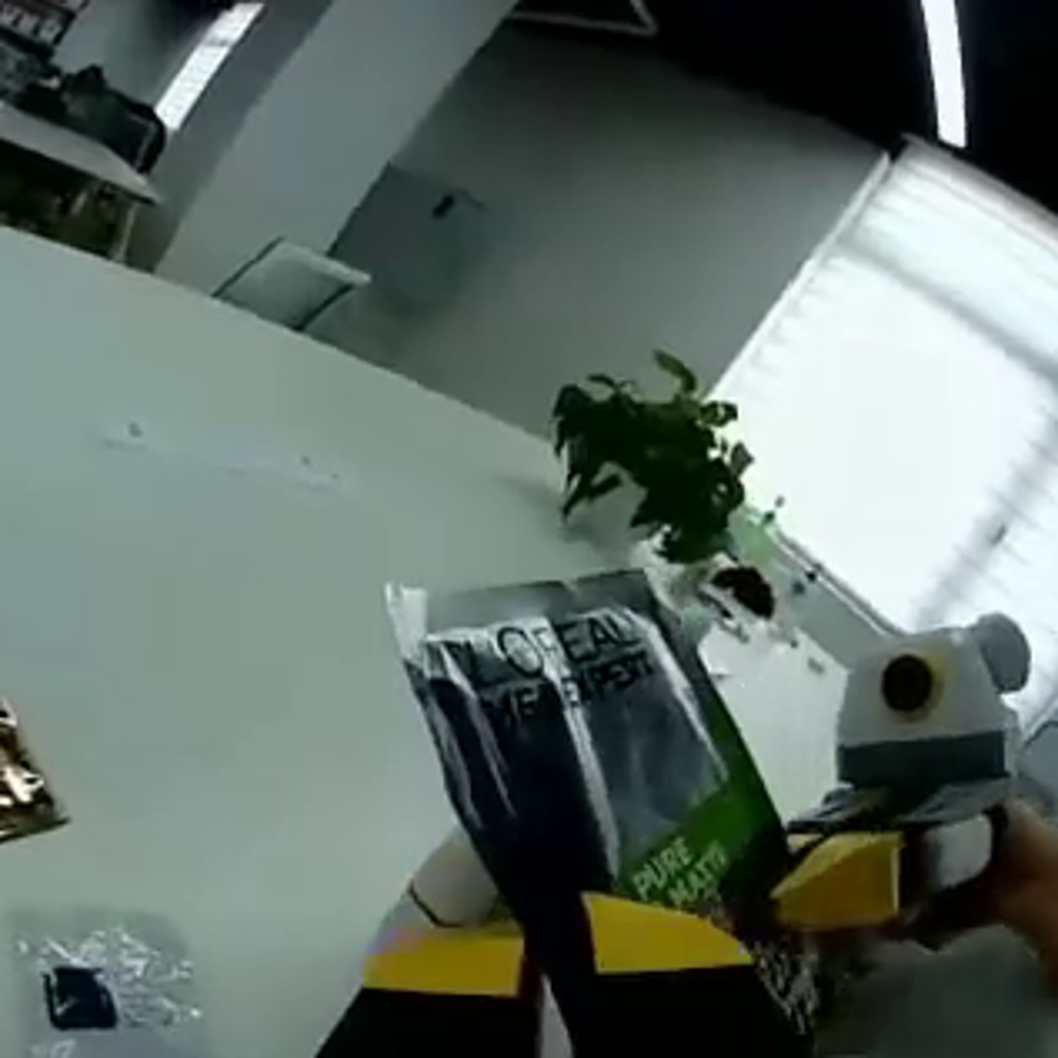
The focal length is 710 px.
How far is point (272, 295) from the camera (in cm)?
122.5
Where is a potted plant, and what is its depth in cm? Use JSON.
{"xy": [662, 448], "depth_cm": 107.7}
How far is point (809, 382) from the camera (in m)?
2.477
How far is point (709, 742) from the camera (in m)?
0.167
